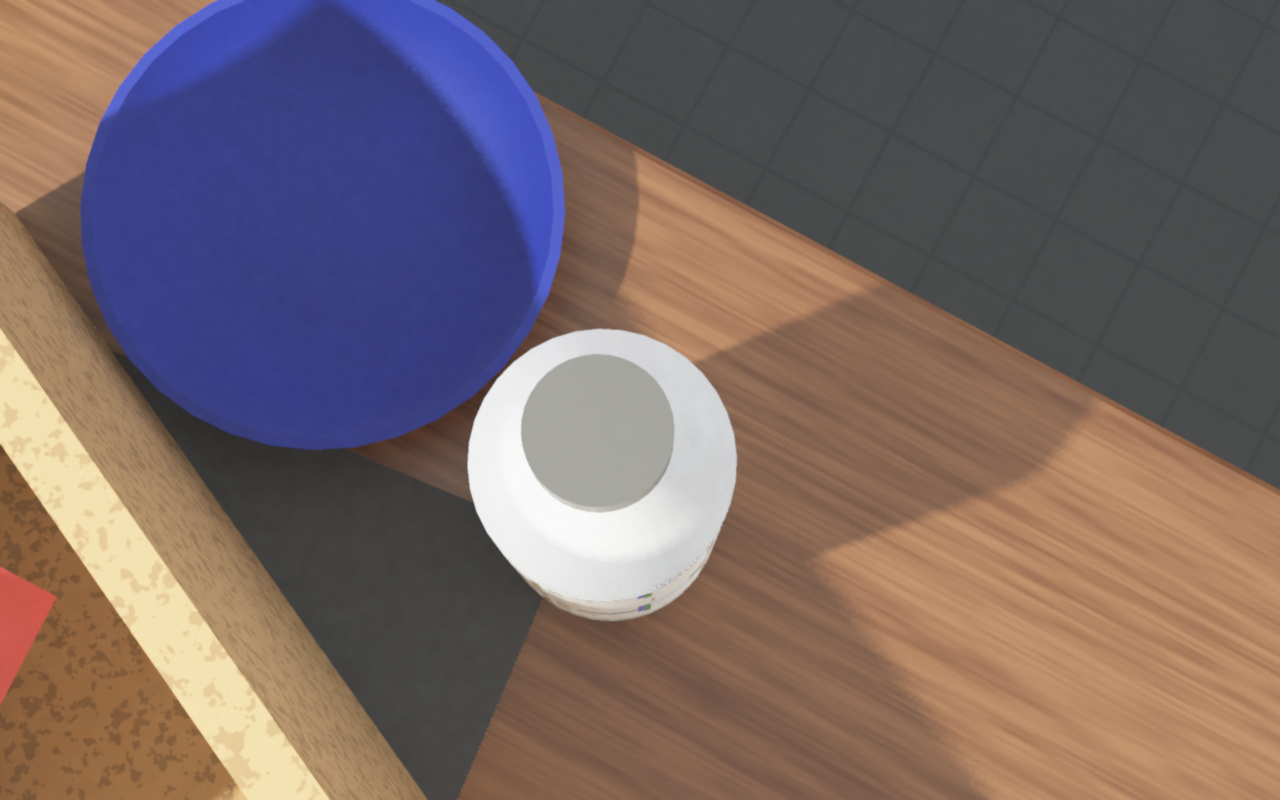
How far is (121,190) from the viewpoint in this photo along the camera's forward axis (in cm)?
63.6

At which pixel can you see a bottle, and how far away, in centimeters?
(603, 471), 45.8 centimeters

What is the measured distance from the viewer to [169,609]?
0.471 meters

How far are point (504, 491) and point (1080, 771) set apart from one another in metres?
0.218

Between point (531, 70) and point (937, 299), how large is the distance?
277 mm

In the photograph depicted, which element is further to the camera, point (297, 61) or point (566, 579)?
point (297, 61)

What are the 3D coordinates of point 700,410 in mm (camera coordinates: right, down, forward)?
(13, 2, 503)

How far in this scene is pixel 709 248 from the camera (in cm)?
65.5

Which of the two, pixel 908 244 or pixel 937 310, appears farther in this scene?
pixel 908 244

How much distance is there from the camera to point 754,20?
4.639ft

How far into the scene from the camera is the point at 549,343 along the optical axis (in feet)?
1.694

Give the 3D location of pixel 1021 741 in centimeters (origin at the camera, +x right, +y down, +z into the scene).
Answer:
(10.3, 9.2, 63.7)

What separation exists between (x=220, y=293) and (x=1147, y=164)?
2.849 ft

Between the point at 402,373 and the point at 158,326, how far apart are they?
0.066 meters

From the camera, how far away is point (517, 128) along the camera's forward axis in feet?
2.092

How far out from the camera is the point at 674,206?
657 mm

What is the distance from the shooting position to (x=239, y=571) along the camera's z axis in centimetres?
58.3

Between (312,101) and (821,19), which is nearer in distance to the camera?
(312,101)
